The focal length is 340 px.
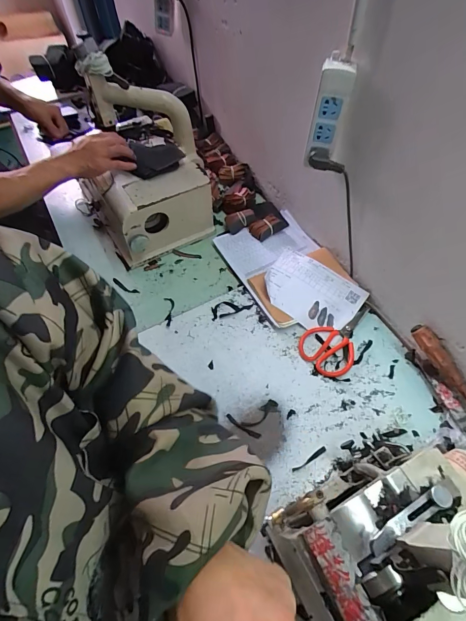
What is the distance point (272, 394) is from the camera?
626 mm

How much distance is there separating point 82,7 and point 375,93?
92.91 inches

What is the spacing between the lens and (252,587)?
0.23m

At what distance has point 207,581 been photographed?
22.2 cm

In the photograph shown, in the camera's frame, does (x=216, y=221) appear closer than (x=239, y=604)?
No

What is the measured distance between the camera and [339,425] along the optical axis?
0.60m

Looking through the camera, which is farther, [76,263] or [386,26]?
[386,26]

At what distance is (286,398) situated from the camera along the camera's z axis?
62.1 centimetres

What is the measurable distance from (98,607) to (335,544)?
0.867ft

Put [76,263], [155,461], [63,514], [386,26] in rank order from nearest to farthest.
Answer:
1. [63,514]
2. [155,461]
3. [76,263]
4. [386,26]

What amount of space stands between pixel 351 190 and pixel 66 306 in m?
0.55

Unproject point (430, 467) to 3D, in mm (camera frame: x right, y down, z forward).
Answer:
(250, 198, 425)

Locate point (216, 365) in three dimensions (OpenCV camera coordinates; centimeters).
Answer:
(-3.2, 10.7, 65.3)

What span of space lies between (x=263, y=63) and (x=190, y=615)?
943mm

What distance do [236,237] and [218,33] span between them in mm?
457

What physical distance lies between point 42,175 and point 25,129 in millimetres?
541

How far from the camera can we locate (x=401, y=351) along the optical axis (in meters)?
0.67

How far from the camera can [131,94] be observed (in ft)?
2.31

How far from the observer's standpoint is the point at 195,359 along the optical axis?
65.5cm

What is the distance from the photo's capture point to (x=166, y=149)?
76.5 centimetres

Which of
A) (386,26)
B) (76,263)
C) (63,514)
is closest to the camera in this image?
(63,514)

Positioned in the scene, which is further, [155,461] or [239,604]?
[155,461]

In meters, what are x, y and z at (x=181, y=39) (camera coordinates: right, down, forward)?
(-0.136, -0.718, 0.889)
